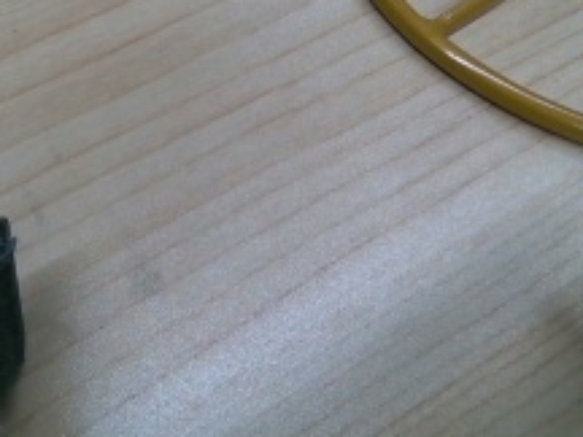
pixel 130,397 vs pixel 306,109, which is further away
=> Pixel 306,109
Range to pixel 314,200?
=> 0.126 m
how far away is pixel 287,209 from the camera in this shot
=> 0.125 m
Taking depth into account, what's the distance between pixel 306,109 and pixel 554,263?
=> 0.062 m
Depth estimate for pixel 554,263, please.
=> 0.124 m
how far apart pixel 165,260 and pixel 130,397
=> 0.028 m
